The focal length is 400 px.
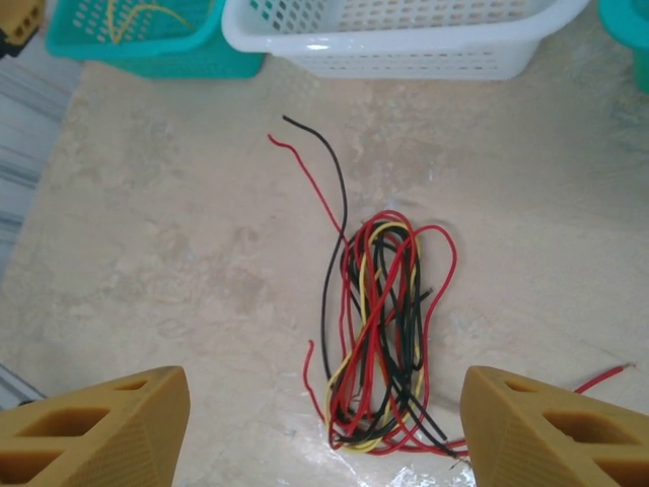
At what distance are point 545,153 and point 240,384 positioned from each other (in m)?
0.321

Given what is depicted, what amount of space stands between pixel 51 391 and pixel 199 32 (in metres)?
0.443

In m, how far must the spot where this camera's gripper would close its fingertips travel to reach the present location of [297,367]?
0.266

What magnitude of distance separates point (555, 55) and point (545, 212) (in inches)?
5.07

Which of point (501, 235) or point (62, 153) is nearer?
point (501, 235)

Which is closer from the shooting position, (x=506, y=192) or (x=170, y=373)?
(x=170, y=373)

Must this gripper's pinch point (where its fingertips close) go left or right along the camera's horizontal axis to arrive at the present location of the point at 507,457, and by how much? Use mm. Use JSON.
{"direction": "right", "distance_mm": 33}

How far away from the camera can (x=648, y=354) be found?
0.249m

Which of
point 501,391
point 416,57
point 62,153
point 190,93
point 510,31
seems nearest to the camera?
point 501,391

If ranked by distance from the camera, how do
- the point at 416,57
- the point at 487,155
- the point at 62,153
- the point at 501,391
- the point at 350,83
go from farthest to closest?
the point at 62,153
the point at 350,83
the point at 487,155
the point at 416,57
the point at 501,391

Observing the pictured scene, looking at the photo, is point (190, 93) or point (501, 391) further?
point (190, 93)

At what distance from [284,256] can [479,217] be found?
175 millimetres

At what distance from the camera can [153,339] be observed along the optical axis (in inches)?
16.73

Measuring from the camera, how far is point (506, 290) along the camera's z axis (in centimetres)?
29.1

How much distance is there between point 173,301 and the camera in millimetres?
424

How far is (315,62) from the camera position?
345 mm

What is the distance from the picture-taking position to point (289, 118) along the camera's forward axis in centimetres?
41.1

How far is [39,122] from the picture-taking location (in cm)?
62.9

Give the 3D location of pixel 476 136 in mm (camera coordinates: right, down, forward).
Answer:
(126, -85, 325)

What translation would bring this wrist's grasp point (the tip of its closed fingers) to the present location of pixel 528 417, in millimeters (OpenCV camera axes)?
(35, -4, -26)

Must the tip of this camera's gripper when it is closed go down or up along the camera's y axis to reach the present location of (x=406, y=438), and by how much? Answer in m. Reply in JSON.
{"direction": "down", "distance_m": 0.111}

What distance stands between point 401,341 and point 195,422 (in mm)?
222

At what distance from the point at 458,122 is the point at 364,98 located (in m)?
0.093

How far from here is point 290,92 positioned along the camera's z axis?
0.418m

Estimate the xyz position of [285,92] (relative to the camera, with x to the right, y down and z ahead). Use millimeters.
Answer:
(-39, -157, 421)

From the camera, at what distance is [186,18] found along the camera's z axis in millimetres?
514

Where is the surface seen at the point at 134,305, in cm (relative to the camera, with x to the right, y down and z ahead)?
(-21.1, 7.3, 44.8)
